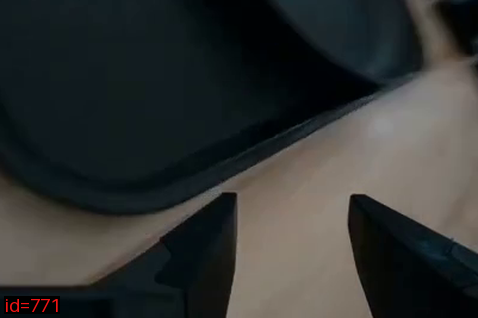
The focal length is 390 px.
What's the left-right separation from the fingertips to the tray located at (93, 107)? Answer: 0.092m left
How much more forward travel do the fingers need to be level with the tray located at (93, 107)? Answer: 0.085m
